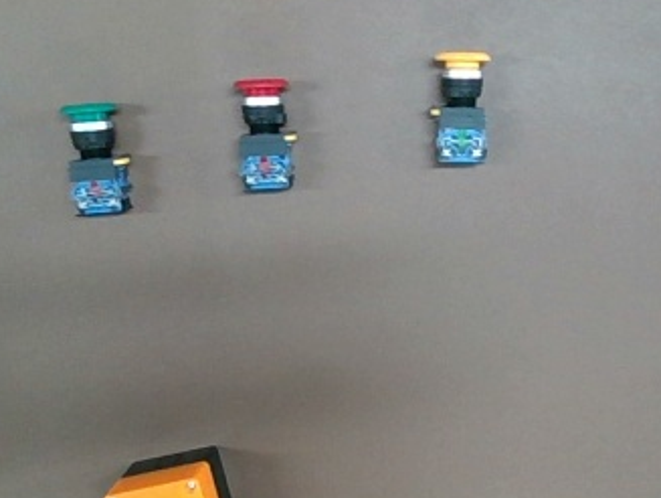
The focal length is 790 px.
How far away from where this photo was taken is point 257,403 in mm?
623

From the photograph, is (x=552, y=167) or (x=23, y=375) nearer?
(x=552, y=167)

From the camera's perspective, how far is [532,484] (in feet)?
2.015

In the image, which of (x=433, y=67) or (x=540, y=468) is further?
(x=540, y=468)

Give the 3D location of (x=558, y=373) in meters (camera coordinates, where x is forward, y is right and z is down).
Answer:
(0.599, 0.180, 0.098)

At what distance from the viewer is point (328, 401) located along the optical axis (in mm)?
618

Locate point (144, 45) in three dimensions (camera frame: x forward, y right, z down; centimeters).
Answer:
(58.9, -13.1, -14.5)

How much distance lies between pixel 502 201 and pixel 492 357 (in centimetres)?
12.2

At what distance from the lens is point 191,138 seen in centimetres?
59.7

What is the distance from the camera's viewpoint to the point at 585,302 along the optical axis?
1.931ft

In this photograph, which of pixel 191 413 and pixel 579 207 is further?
pixel 191 413

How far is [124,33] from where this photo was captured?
58.9 centimetres

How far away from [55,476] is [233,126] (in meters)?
0.315

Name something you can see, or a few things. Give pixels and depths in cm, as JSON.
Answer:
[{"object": "green button", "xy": [96, 156], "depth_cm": 58.6}]

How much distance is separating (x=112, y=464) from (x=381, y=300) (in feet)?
0.833

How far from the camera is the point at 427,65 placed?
0.573 m

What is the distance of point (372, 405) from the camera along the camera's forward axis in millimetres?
616

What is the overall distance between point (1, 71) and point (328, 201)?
0.826 feet
